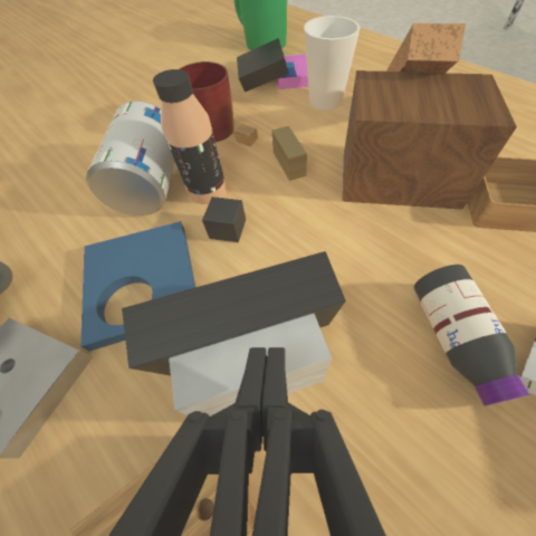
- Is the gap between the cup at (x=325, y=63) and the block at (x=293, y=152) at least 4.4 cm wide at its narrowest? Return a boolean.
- true
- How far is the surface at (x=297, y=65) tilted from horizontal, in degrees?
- 0°
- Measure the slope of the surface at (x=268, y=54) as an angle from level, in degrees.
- 17°
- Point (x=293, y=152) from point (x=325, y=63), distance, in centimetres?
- 14.2 cm
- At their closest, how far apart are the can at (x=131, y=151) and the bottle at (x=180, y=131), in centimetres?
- 1.1 cm
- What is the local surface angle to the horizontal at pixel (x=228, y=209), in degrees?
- 0°
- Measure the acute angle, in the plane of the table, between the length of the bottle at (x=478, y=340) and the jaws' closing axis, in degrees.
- 79°
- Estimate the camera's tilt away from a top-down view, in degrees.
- 33°
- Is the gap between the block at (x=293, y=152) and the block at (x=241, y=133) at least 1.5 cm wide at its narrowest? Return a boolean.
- true
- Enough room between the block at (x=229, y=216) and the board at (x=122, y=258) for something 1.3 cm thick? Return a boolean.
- true
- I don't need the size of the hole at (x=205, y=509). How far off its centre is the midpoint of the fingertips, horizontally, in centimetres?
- 7.4 cm
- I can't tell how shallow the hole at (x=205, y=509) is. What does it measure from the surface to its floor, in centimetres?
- 0.9 cm
